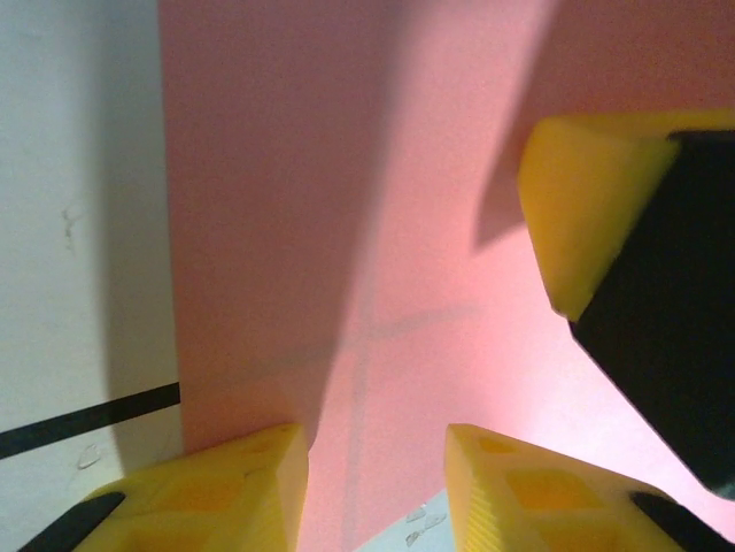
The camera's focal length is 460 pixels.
Input: camera to the spot at column 182, row 308 distance pls
A: 6.9 cm
B: 11.5 cm
Output: A
Input: Estimate the camera's range to the flat paper at pixel column 346, row 173.
A: 17.3 cm
B: 8.0 cm
C: 3.7 cm
Output: B
Input: So how much further back is the spot at column 410, row 422 than the spot at column 450, row 106, then?
A: 2.7 cm
B: 1.2 cm
C: 5.7 cm
D: 12.1 cm
Output: A
Input: the spot at column 417, row 435 further from lens than the spot at column 376, row 146
A: No
B: Yes
Output: B
